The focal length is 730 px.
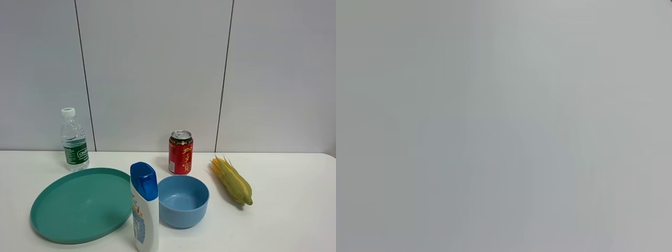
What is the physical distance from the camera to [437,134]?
378 mm

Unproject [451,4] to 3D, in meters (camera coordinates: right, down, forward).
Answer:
(-0.031, -0.071, 0.429)

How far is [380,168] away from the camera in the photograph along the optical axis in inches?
14.54

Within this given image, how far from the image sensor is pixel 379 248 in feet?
1.133

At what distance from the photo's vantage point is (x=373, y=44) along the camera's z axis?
416mm

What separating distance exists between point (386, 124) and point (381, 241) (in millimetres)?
66

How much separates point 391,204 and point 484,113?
67 millimetres

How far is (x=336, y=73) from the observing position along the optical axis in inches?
15.99

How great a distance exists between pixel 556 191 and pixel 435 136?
2.73 inches

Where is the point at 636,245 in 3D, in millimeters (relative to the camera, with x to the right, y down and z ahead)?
(58, 52, 334)

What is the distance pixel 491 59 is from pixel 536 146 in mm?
62

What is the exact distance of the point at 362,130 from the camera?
1.257 feet

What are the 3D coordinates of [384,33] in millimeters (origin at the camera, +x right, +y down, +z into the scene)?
(-69, -53, 420)

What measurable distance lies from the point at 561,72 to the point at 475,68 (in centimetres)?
4.7

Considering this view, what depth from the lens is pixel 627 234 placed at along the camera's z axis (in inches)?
13.30

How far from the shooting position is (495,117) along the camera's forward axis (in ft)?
1.247

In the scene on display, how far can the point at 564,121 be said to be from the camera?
375mm

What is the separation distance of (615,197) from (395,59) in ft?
0.477
